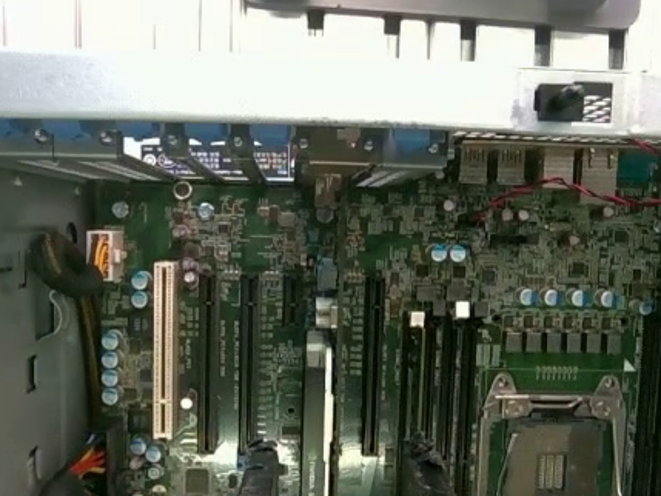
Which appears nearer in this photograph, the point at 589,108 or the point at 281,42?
the point at 589,108

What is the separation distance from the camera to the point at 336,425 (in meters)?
0.300

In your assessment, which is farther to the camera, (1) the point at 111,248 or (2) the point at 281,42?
(2) the point at 281,42

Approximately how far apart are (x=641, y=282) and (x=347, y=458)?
0.570 ft

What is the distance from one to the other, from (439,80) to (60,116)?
9.3 cm

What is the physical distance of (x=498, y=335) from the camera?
1.008ft

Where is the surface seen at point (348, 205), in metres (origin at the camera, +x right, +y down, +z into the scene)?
(0.009, -0.021, 0.301)

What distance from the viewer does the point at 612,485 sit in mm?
312

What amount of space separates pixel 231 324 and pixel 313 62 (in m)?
0.177

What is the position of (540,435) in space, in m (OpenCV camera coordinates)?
(0.107, 0.096, 0.308)

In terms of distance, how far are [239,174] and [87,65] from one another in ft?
0.398

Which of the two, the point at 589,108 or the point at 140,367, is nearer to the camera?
the point at 589,108

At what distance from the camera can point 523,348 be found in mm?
306

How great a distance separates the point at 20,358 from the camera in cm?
22.7

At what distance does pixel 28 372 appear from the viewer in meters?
0.234

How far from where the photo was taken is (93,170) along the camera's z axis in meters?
0.232

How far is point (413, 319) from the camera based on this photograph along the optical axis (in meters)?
0.285

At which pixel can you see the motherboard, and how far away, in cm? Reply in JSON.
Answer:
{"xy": [438, 348], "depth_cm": 30.4}
